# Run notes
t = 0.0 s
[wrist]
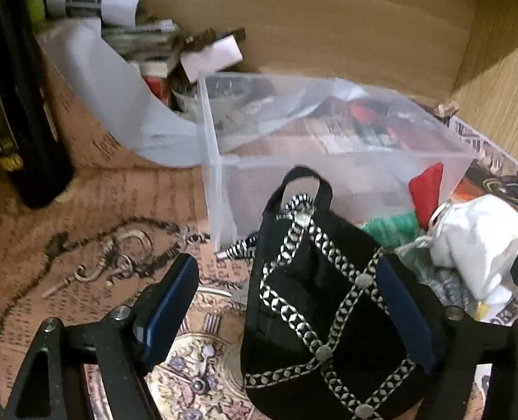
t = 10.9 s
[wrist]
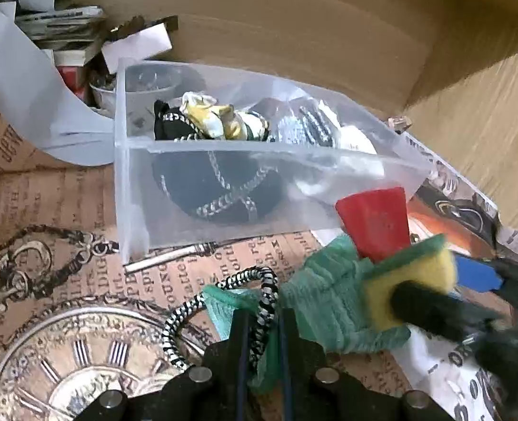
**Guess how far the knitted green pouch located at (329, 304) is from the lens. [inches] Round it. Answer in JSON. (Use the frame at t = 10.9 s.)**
{"value_in": 5}

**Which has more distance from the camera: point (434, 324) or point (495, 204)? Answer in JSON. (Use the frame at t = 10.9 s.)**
{"value": "point (495, 204)"}

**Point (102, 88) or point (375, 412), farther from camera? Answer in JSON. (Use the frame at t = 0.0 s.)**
{"value": "point (102, 88)"}

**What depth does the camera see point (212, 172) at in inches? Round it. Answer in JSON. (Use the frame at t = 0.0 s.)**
{"value_in": 6}

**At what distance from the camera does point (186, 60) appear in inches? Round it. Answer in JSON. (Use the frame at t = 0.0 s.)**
{"value_in": 11}

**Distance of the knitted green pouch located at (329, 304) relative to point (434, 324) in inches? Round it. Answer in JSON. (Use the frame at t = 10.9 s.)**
{"value_in": 2}

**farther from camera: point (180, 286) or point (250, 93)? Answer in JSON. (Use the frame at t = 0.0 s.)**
{"value": "point (250, 93)"}

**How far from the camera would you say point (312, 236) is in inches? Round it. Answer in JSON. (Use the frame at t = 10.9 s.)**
{"value_in": 9}

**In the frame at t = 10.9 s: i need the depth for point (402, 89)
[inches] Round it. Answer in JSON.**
{"value_in": 18}

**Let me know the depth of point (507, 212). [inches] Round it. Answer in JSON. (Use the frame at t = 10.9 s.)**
{"value_in": 12}

